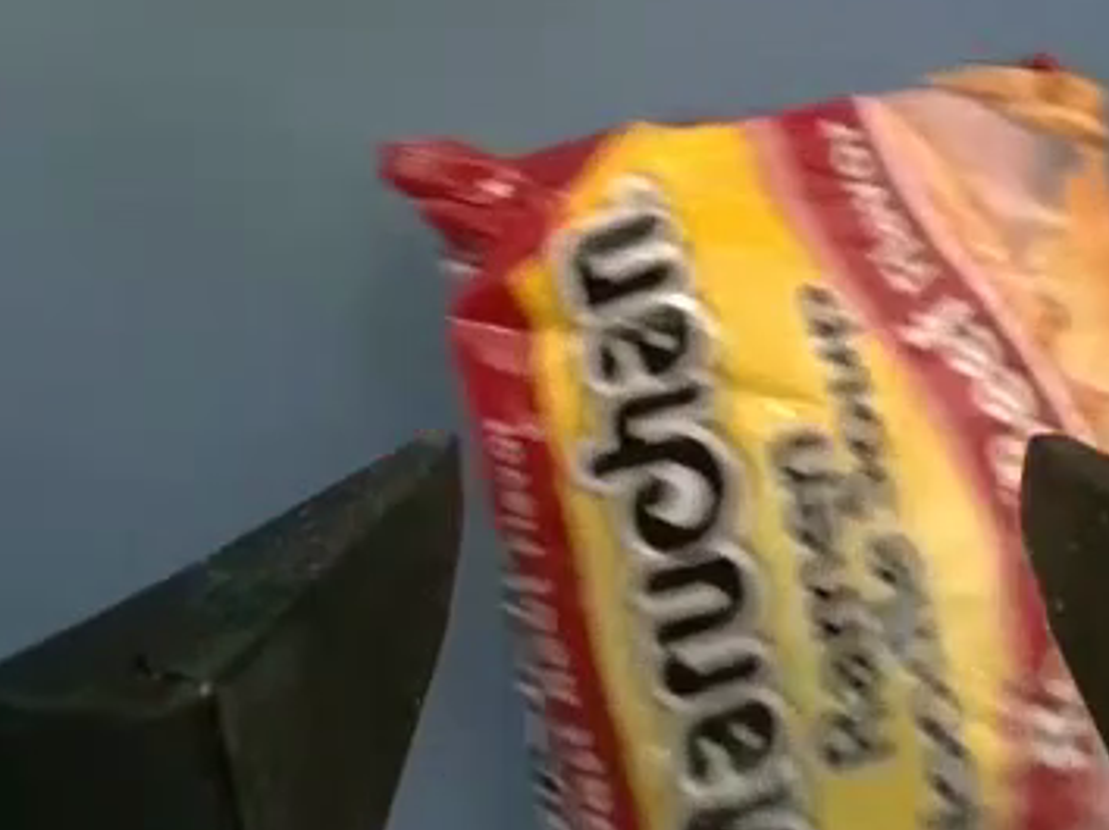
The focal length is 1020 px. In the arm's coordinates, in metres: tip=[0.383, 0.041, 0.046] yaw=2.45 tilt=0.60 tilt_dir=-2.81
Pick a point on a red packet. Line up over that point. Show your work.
Red packet: at (803, 480)
Going straight down, the gripper lands at: (739, 477)
Offset right in the picture ≈ 0.008 m
Offset up in the picture ≈ -0.001 m
Picture right, in the arm's axes = (cos(yaw), sin(yaw)) = (cos(2.45), sin(2.45)) = (-0.770, 0.638)
Picture up, in the arm's axes = (-sin(yaw), cos(yaw)) = (-0.638, -0.770)
Move = offset right · picture right + offset up · picture up = 0.008 · (-0.770, 0.638) + (-0.001) · (-0.638, -0.770) = (-0.006, 0.006) m
Target = tip + move = (0.383, 0.041) + (-0.006, 0.006) = (0.377, 0.047) m
Length of the move = √((-0.006)² + 0.006²) = 0.008 m
Already lined up (within 0.02 m)? 0.008 < 0.02, so yes
